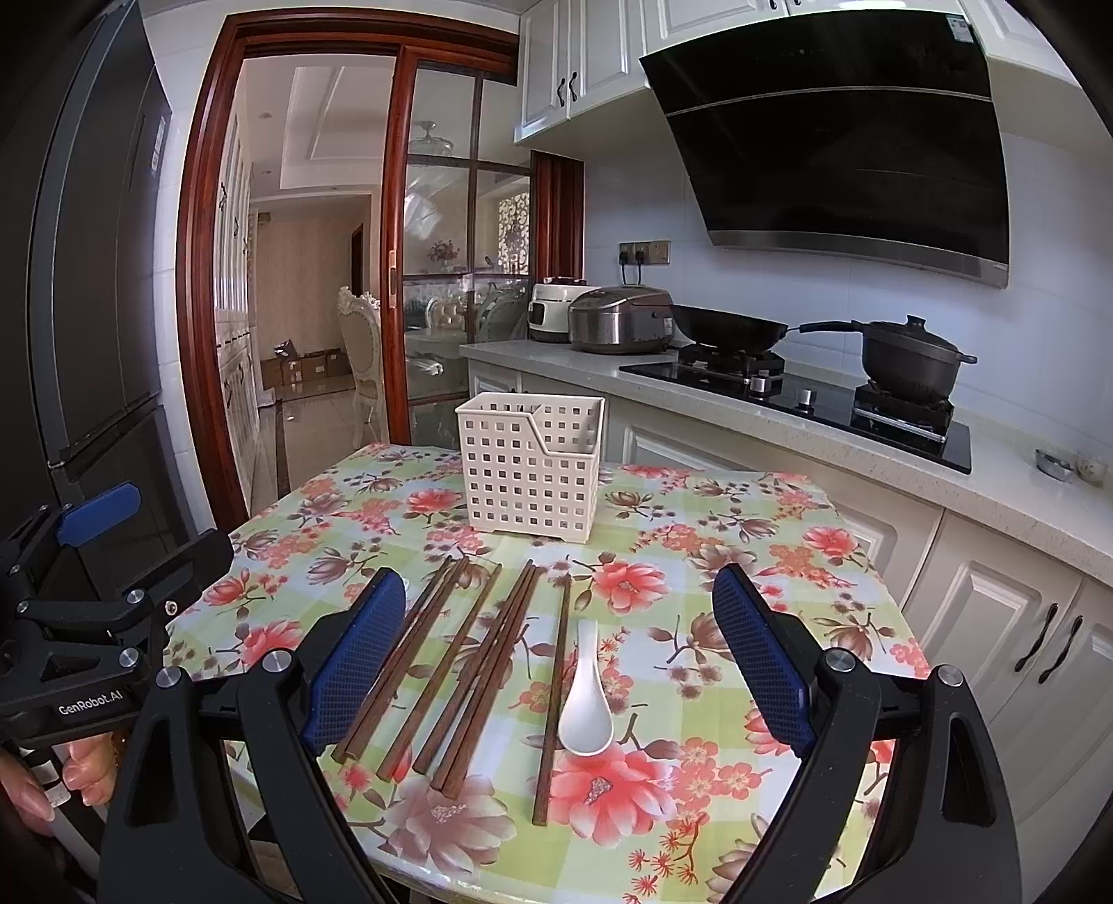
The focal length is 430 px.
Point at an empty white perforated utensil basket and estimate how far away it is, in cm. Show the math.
Position in the image: (533, 473)
Opposite edges: (461, 459), (599, 472)
Size in pixels = √((599 − 461)² + (472 − 459)²) = 139 px
Actual size ≈ 15.0 cm
Distance = focal length × actual size / size in pixels = 430 × 15.0 / 139 = 46.4 cm
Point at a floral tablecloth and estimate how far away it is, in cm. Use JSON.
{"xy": [696, 557], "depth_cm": 44.7}
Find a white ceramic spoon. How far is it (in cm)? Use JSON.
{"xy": [586, 710], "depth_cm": 25.7}
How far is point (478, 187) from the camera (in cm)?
151.1
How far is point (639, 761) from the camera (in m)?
0.225
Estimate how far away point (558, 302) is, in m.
1.484
